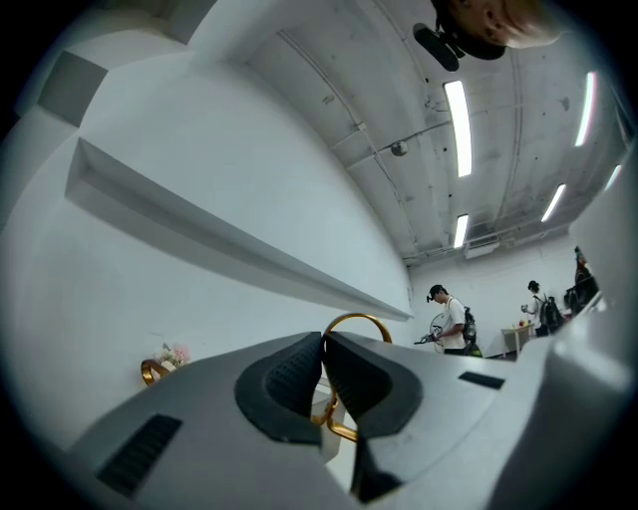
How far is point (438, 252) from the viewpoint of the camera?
146.12 inches

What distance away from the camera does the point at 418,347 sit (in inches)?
131.38

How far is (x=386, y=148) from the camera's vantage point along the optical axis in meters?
1.509

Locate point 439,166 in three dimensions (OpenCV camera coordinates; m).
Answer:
(1.941, -1.426, 1.861)

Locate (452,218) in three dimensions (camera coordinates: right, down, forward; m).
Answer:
(3.055, -0.820, 2.769)

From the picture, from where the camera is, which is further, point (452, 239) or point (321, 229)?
point (452, 239)

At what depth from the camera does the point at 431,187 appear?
7.326 ft

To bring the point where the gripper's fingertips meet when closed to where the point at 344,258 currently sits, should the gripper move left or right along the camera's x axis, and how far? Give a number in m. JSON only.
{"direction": "right", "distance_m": 0.182}

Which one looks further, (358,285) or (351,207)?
(351,207)

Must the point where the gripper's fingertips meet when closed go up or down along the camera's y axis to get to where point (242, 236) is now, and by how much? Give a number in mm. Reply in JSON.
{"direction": "up", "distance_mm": 126}

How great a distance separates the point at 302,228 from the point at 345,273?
49.0cm

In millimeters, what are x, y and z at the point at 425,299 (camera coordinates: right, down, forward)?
(3142, 1364, 3858)

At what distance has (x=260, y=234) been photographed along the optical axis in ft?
1.994

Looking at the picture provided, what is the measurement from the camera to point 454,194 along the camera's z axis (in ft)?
7.405

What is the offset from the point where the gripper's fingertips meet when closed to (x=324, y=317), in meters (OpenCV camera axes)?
(0.024, 0.410, 0.934)

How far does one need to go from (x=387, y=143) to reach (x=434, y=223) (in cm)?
232.9

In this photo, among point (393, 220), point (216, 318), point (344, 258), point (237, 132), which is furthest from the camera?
point (393, 220)

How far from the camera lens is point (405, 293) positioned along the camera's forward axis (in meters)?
3.179

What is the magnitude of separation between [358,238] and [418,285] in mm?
3888

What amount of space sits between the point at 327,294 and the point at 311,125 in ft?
6.119

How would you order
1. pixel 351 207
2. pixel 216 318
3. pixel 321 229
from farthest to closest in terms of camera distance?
pixel 351 207 → pixel 321 229 → pixel 216 318

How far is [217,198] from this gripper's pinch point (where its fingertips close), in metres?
0.602

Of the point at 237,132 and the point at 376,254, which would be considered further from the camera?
the point at 376,254

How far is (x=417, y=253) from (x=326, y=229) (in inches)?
150.95

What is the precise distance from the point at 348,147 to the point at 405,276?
3.458m

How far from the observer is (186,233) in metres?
0.495

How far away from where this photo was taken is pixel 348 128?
4.754 feet
